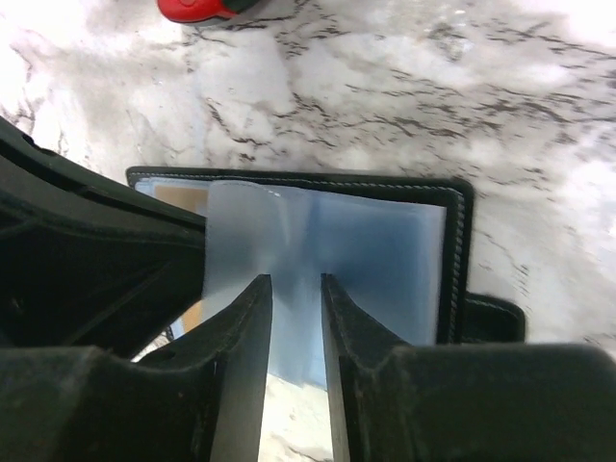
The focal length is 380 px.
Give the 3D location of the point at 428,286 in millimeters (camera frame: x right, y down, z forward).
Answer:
(39, 18, 125)

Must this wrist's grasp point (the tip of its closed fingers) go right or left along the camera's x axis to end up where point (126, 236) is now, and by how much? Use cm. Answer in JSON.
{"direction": "left", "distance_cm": 4.6}

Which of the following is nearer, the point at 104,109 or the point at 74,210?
the point at 74,210

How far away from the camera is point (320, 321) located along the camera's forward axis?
157 millimetres

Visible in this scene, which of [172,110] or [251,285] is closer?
[251,285]

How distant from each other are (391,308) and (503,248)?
42mm

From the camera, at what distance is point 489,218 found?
12.0 centimetres

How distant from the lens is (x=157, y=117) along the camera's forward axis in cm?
16.8

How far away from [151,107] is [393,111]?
109mm

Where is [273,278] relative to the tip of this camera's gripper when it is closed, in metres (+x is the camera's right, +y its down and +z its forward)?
(-0.009, -0.001, 0.002)

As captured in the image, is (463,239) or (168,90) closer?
(463,239)

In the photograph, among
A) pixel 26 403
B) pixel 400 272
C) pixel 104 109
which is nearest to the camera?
pixel 26 403

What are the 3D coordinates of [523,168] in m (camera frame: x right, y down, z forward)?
(0.062, -0.019, 0.110)

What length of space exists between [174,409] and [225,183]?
104mm

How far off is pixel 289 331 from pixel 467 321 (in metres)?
0.072

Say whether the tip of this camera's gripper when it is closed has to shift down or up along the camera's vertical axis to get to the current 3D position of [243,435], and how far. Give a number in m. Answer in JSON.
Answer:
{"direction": "down", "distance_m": 0.027}

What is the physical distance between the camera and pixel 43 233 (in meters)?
0.088

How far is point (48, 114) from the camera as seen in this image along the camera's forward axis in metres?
0.203

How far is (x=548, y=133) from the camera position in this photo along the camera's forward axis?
10.4 centimetres

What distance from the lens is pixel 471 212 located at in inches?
4.69

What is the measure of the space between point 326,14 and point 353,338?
0.325 feet

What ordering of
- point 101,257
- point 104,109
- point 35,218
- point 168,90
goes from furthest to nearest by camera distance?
1. point 104,109
2. point 168,90
3. point 101,257
4. point 35,218

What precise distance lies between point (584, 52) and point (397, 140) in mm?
52

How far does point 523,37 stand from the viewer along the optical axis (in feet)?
0.324

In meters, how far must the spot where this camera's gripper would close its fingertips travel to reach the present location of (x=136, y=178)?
0.097

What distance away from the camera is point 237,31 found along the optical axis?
0.135 metres

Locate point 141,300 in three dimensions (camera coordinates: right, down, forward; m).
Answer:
(-0.056, 0.022, 0.124)
